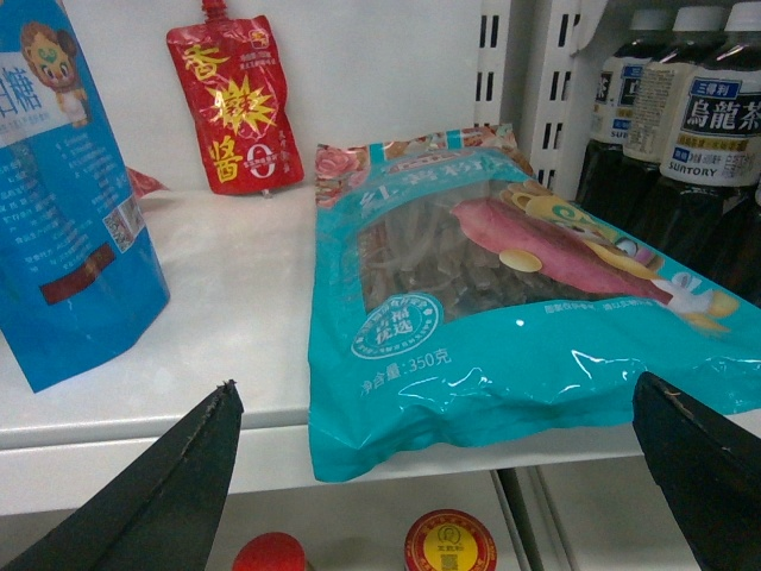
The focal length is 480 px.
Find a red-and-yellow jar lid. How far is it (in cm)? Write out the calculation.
Location: (450, 541)
Opposite edges: (406, 540), (492, 540)
Size in the image = 492 - 406 = 86 px
Real size ≈ 6.5 cm
Depth = focal length × real size / size in the image = 480 × 6.5 / 86 = 36.3 cm
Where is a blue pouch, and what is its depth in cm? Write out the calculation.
Location: (64, 202)
Opposite edges: (84, 58), (84, 371)
Size in the image = 371 - 58 = 313 px
Real size ≈ 15.2 cm
Depth = focal length × real size / size in the image = 480 × 15.2 / 313 = 23.3 cm
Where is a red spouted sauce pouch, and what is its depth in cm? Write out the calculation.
Location: (236, 107)
Opposite edges: (190, 110), (285, 81)
Size in the image = √((285 - 190)² + (110 - 81)²) = 99 px
Real size ≈ 9.1 cm
Depth = focal length × real size / size in the image = 480 × 9.1 / 99 = 44.1 cm
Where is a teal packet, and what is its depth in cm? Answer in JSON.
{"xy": [501, 320], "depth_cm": 19.7}
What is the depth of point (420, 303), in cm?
22.5
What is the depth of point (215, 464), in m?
0.09
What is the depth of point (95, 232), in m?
0.23
